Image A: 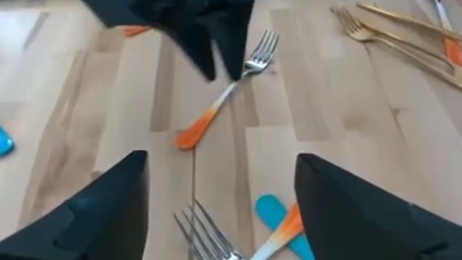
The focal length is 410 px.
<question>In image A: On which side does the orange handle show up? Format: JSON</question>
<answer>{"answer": "right"}</answer>
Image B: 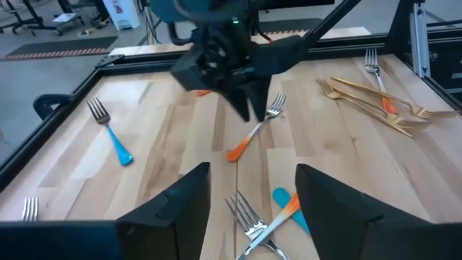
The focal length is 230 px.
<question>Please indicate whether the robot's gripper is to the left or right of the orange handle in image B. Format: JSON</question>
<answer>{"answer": "left"}</answer>
